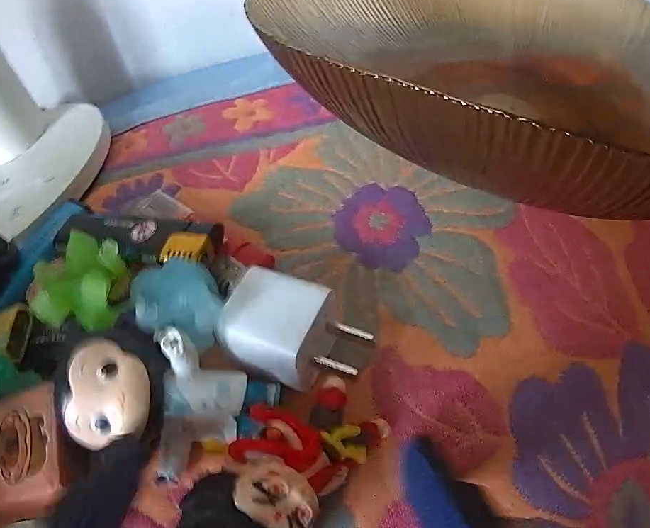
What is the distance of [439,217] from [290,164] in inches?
2.90

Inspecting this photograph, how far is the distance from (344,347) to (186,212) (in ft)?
0.324

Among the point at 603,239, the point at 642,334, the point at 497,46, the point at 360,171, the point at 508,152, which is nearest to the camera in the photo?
the point at 508,152

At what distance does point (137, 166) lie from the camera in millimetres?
219

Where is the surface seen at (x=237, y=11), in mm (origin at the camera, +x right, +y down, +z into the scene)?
(-59, -193, 287)

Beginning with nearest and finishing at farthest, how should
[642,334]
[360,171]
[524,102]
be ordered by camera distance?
1. [642,334]
2. [360,171]
3. [524,102]

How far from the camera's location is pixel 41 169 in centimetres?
21.4

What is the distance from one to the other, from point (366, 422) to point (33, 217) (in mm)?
186

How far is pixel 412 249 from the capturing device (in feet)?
0.532

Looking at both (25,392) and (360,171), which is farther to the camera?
(360,171)

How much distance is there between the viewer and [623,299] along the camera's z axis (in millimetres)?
139

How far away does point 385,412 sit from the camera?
12.4cm

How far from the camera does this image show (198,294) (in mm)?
125

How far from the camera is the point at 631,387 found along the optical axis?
0.117m

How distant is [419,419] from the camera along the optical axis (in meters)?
0.122

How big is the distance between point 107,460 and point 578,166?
0.439 ft

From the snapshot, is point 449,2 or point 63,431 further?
point 449,2

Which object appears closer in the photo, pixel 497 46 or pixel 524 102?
pixel 524 102

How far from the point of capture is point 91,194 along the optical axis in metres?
0.210

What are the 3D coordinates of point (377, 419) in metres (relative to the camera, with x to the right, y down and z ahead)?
(0.016, 0.045, 0.123)

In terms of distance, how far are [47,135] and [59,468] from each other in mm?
227

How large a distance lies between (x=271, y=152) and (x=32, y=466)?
171mm

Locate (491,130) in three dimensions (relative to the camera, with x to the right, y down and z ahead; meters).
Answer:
(0.042, -0.034, 0.101)
